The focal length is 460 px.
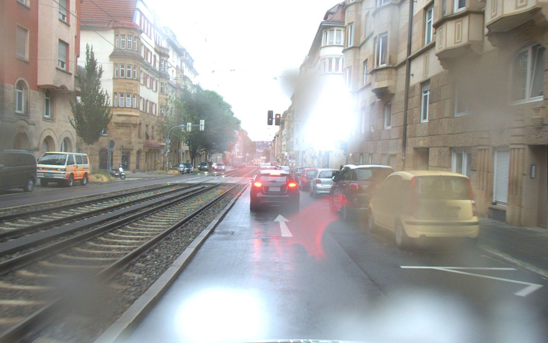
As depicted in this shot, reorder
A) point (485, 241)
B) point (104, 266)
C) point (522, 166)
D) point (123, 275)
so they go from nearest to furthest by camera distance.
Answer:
1. point (123, 275)
2. point (104, 266)
3. point (485, 241)
4. point (522, 166)

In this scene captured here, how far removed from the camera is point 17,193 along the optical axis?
21649 millimetres

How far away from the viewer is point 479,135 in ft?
49.7

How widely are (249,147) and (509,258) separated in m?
9.46

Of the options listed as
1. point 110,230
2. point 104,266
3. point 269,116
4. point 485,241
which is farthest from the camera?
point 269,116

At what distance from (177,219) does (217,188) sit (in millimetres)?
19458

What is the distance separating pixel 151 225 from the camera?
1251 centimetres

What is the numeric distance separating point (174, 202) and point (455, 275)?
41.5 feet

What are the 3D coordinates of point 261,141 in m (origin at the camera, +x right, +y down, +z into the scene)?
(-0.57, -0.88, 15.69)

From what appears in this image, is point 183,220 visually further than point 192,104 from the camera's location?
No

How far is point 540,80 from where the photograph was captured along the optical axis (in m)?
12.8

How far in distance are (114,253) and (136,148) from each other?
50798 millimetres

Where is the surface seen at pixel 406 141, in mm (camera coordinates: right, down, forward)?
(6351, -1314, 22902)

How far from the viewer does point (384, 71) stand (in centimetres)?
2554

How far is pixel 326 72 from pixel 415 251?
4851cm

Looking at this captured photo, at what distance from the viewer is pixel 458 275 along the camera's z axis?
8.32 m

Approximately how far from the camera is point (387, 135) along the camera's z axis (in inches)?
1048

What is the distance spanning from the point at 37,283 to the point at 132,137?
51.4 meters

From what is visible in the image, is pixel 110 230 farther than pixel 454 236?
Yes

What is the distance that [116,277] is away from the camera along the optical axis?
21.2 feet

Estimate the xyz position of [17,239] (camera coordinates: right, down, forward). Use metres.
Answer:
(-5.42, 1.40, 9.56)

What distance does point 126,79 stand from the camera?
54478mm

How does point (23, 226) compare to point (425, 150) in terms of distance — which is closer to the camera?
point (23, 226)
